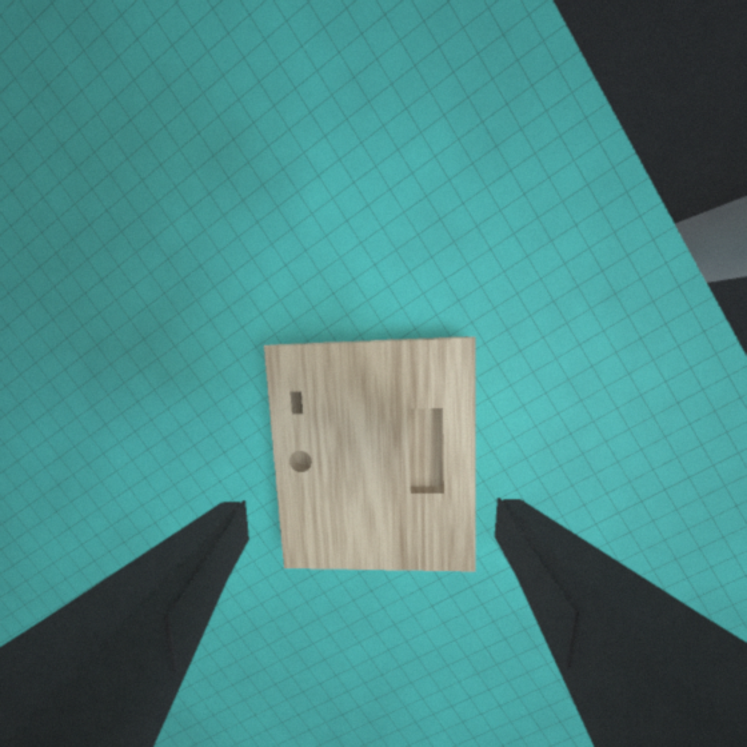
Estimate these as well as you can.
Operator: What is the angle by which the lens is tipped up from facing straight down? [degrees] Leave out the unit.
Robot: 9
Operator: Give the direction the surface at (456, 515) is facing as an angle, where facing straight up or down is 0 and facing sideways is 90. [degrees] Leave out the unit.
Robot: 0
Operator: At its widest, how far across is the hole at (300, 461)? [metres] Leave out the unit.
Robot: 0.01
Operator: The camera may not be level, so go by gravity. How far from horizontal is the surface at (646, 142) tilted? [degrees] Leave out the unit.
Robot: 90
